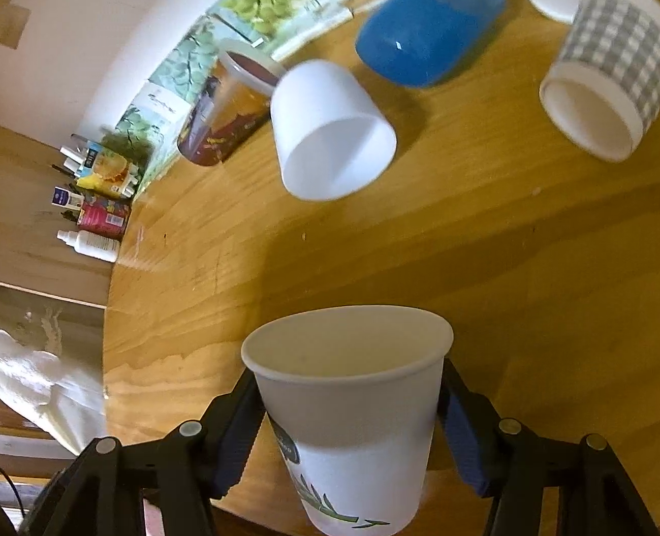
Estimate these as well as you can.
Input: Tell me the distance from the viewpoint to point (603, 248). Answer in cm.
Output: It's about 10 cm away.
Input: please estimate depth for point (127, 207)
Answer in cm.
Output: It's roughly 51 cm from the lens.
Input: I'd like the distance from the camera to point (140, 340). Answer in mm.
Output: Approximately 344 mm.
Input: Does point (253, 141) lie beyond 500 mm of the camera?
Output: No
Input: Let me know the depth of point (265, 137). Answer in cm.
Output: Close to 27 cm.
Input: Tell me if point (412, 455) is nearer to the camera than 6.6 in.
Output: Yes
